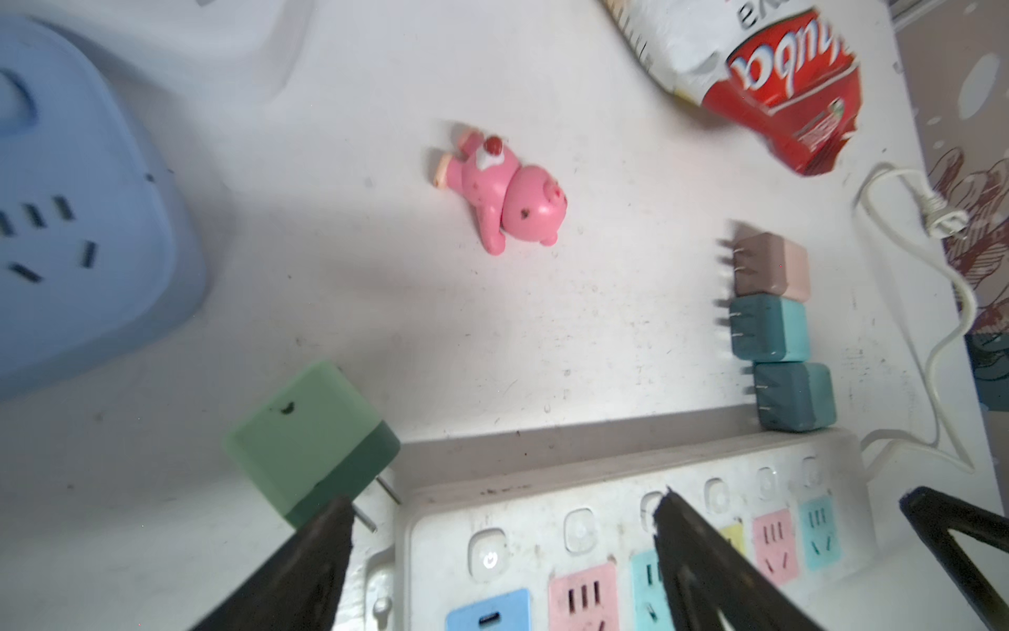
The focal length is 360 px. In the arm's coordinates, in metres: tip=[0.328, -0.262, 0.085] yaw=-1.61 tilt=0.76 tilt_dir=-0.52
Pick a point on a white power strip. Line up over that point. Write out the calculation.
White power strip: pixel (495, 537)
Going straight down, the gripper lands at: (432, 459)
Gap right in the picture ≈ 0.017 m
Gap up in the picture ≈ -0.022 m
Picture right, in the arm's axes = (cos(yaw), sin(yaw)) = (cos(-1.61), sin(-1.61)) = (-0.039, -0.999)
Picture up, in the arm's axes = (-sin(yaw), cos(yaw)) = (0.999, -0.039)
Move = gap right × picture right + gap up × picture up = 0.017 × (-0.039, -0.999) + (-0.022) × (0.999, -0.039) = (-0.023, -0.016) m
Target = tip + move = (0.328, -0.262) + (-0.023, -0.016) = (0.305, -0.278) m
Length of the move = √((-0.023)² + (-0.016)²) = 0.028 m
Already lined up (within 0.02 m)? 0.028 ≥ 0.02, so no
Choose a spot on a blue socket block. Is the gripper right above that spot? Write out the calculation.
Blue socket block: pixel (765, 318)
Going straight down, the gripper lands at: (432, 459)
Gap right in the picture ≈ 0.209 m
Gap up in the picture ≈ 0.069 m
Picture right, in the arm's axes = (cos(yaw), sin(yaw)) = (cos(-1.61), sin(-1.61)) = (-0.039, -0.999)
Picture up, in the arm's axes = (-sin(yaw), cos(yaw)) = (0.999, -0.039)
Move = gap right × picture right + gap up × picture up = 0.209 × (-0.039, -0.999) + 0.069 × (0.999, -0.039) = (0.061, -0.211) m
Target = tip + move = (0.328, -0.262) + (0.061, -0.211) = (0.389, -0.473) m
Length of the move = √(0.061² + (-0.211)²) = 0.220 m
Lined up (within 0.02 m)? 0.220 ≥ 0.02, so no
